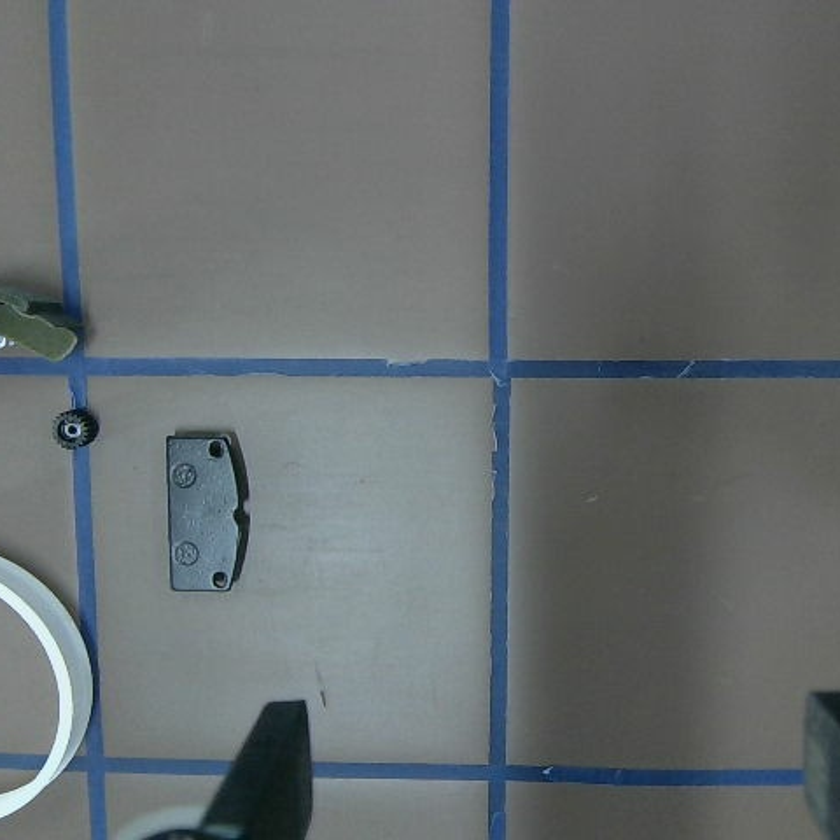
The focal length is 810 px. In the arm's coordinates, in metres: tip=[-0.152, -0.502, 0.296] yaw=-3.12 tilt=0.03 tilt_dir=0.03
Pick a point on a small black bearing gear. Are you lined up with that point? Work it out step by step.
Small black bearing gear: at (76, 427)
Where the gripper would land: (527, 468)
Error right in the picture ≈ -0.253 m
Error up in the picture ≈ 0.024 m
Picture right, in the arm's axes = (cos(yaw), sin(yaw)) = (cos(-3.12), sin(-3.12)) = (-1.000, -0.022)
Picture up, in the arm's axes = (-sin(yaw), cos(yaw)) = (0.022, -1.000)
Move = error right * picture right + error up * picture up = -0.253 * (-1.000, -0.022) + 0.024 * (0.022, -1.000) = (0.254, -0.018) m
New position = tip + move = (-0.152, -0.502) + (0.254, -0.018) = (0.102, -0.520) m
Distance to move = sqrt(0.254^2 + (-0.018)^2) = 0.255 m
Lined up (within 0.02 m)? 0.255 >= 0.02, so no
